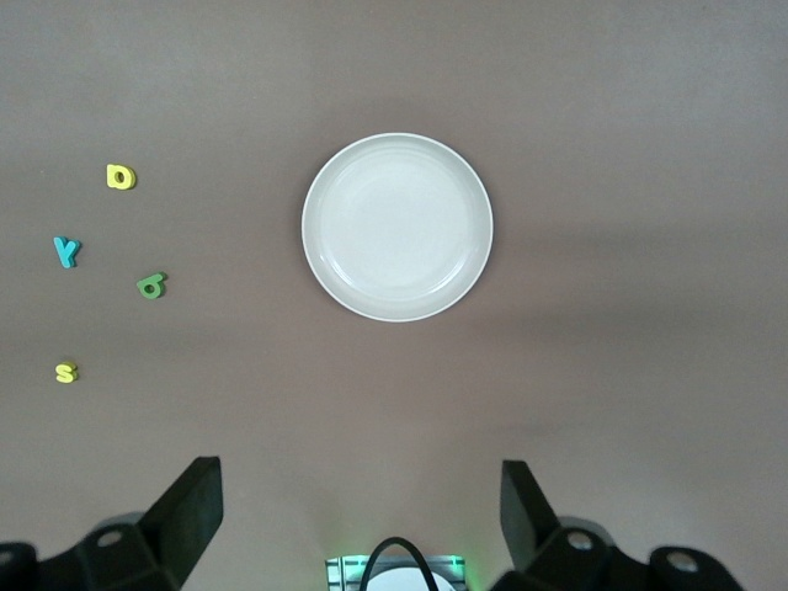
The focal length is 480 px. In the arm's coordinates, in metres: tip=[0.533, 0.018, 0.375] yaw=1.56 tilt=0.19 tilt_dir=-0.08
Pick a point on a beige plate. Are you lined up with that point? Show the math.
Beige plate: at (397, 227)
Where the gripper would land: (387, 249)
Offset right in the picture ~ 0.010 m
Offset up in the picture ~ 0.024 m
Picture right, in the arm's axes = (cos(yaw), sin(yaw)) = (cos(1.56), sin(1.56)) = (0.011, 1.000)
Picture up, in the arm's axes = (-sin(yaw), cos(yaw)) = (-1.000, 0.011)
Move = offset right * picture right + offset up * picture up = 0.010 * (0.011, 1.000) + 0.024 * (-1.000, 0.011) = (-0.024, 0.010) m
New position = tip + move = (0.533, 0.018) + (-0.024, 0.010) = (0.509, 0.028) m
Distance to move = sqrt((-0.024)**2 + 0.010**2) = 0.026 m
Lined up (within 0.02 m)? 0.026 >= 0.02, so no
